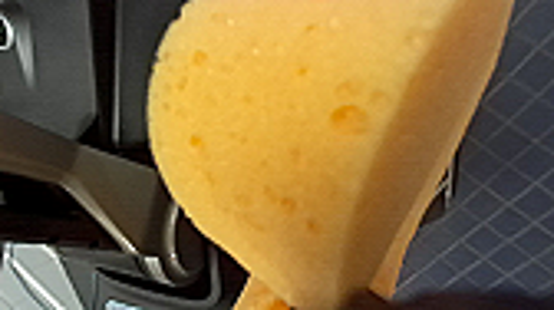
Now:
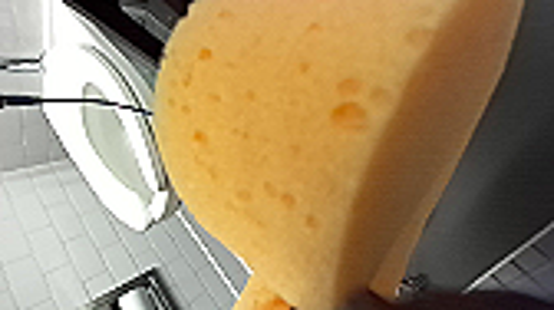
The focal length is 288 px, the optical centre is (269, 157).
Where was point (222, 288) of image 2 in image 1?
out of view
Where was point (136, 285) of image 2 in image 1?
out of view
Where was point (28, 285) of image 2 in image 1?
out of view
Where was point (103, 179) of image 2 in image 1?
out of view
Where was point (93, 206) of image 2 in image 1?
out of view
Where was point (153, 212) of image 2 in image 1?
out of view
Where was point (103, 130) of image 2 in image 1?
out of view
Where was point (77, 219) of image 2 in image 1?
out of view
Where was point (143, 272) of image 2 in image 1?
out of view
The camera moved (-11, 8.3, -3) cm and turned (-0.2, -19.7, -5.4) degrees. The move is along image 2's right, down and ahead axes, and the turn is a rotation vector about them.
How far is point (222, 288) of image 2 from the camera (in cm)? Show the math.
Same point in image 1: out of view, so can't triangulate
Depth by eye ~ 109.9 cm
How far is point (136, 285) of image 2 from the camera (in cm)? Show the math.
Same point in image 1: out of view, so can't triangulate
Depth by eye ~ 98.4 cm
